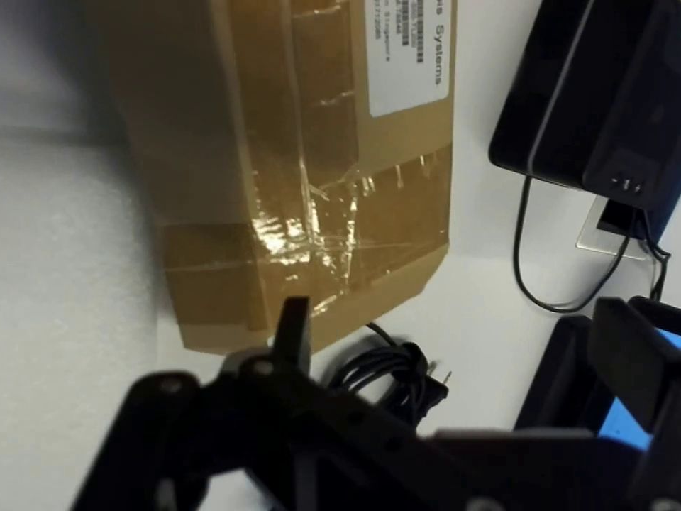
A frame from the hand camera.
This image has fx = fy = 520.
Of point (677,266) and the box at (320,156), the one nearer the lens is the box at (320,156).
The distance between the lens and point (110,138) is 218mm.
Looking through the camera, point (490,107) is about 346mm away.
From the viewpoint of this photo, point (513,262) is 429mm away.
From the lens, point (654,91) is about 319mm away.
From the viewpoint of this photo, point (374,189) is 240mm away.
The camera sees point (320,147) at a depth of 213mm.
